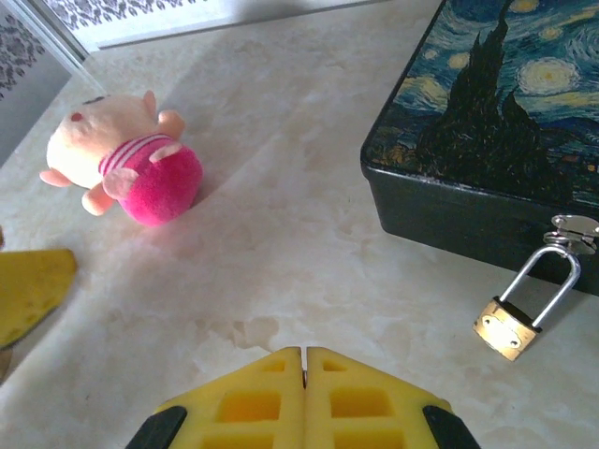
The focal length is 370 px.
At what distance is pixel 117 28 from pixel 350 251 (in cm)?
61.2

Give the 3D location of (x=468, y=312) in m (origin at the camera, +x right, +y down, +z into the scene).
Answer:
(0.112, 0.056, 0.244)

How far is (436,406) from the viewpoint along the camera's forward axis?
0.210 feet

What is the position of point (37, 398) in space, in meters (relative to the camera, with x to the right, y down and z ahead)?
(-0.230, 0.150, 0.320)

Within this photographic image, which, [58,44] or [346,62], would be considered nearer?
[346,62]

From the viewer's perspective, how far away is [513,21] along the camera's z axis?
24.6cm

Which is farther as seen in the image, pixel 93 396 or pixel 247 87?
pixel 247 87

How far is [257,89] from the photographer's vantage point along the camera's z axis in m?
0.448

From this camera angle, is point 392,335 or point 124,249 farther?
point 124,249

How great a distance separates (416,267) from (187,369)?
0.634 ft

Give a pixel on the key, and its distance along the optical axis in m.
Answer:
[304, 377], 0.074 m

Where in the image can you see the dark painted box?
(496,140)

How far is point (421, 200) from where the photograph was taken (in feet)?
0.739

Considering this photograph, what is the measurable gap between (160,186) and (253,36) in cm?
30.5

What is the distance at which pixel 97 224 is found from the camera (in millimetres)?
416

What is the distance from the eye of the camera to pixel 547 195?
0.586 ft

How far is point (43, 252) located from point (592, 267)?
0.312 m

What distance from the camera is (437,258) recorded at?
0.270m

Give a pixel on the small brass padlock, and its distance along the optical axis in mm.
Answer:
[505,327], 213 mm

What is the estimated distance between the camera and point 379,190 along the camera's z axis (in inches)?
9.46
